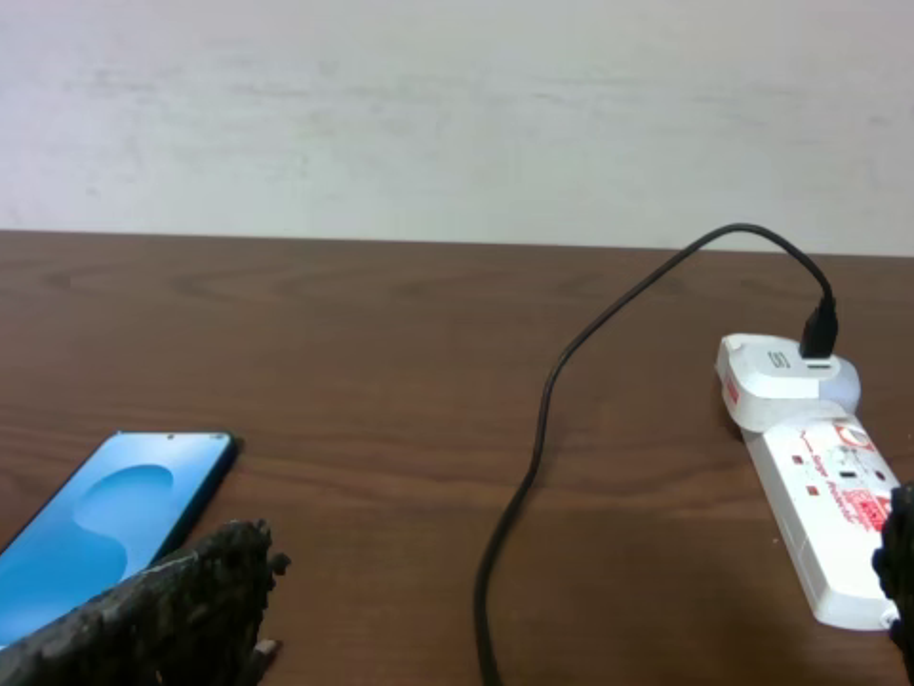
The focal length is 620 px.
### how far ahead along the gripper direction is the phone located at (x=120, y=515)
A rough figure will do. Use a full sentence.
Moving straight along its axis, the tool tip reaches the level of the phone located at (x=120, y=515) after 6 inches.

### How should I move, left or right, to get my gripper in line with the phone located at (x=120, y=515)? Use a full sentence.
In this image, the phone located at (x=120, y=515) sits on the gripper's left.

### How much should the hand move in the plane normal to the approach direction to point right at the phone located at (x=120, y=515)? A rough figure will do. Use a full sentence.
The alignment correction needed for the phone located at (x=120, y=515) in the end effector's frame is 8 inches left and 5 inches down.

